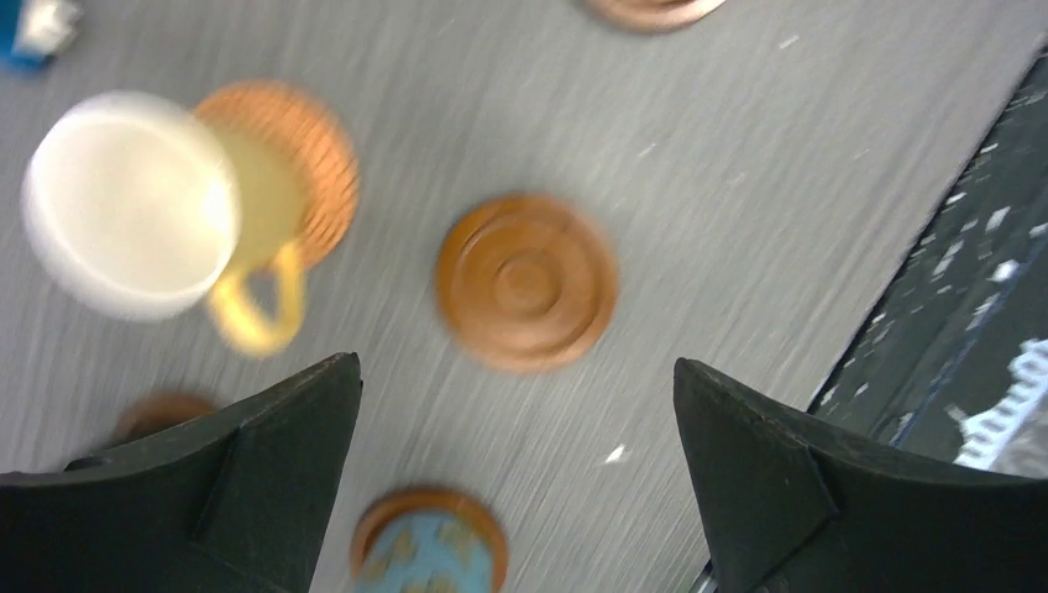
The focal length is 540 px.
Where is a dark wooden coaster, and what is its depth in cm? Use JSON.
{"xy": [420, 499], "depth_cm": 35.9}
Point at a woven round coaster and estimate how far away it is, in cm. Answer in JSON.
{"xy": [256, 105], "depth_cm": 29.8}
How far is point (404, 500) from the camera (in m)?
0.36
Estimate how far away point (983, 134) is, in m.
0.31
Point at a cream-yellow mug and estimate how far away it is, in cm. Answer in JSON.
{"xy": [164, 198], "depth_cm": 20.8}
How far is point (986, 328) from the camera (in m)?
0.33
